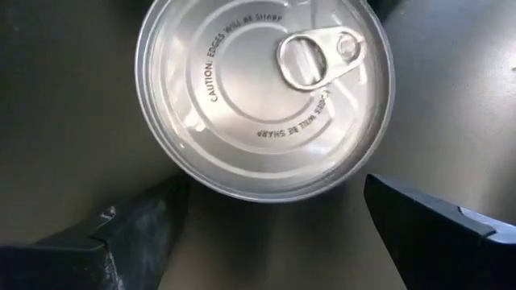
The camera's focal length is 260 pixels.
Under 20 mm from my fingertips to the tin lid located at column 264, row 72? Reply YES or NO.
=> NO
